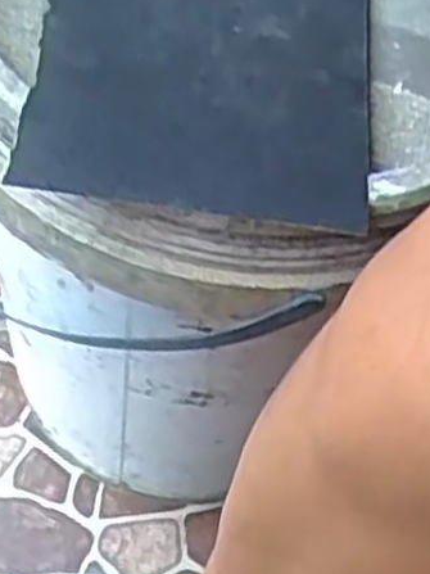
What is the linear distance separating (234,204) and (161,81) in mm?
70

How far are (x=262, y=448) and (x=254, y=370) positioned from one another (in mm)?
182

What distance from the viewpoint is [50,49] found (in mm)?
417

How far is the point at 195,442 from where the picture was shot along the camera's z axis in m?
0.61

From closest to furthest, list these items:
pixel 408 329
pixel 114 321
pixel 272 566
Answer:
pixel 408 329 → pixel 272 566 → pixel 114 321

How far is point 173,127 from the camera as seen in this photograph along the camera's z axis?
39.5 centimetres

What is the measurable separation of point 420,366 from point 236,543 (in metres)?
0.19

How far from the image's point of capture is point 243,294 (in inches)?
16.43

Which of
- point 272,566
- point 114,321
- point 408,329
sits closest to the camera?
point 408,329

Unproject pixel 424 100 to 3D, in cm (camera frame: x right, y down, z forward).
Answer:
(9.1, -8.0, 44.0)

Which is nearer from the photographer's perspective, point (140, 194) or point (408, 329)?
point (408, 329)

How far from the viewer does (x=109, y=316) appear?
50.3 centimetres

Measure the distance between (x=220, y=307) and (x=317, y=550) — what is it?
130mm

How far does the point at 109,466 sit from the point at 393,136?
1.155ft

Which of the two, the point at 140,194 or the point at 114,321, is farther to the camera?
the point at 114,321

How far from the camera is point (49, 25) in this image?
429 millimetres

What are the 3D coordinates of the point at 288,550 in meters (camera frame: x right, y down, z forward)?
(0.027, 0.095, 0.351)

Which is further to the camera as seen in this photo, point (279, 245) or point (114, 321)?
point (114, 321)

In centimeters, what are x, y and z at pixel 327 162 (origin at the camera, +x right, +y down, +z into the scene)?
(4.4, -4.8, 39.6)

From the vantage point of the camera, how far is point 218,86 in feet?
1.36

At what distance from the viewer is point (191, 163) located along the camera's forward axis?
1.255 ft

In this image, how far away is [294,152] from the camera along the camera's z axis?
39.8 cm

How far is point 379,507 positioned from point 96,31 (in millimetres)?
246
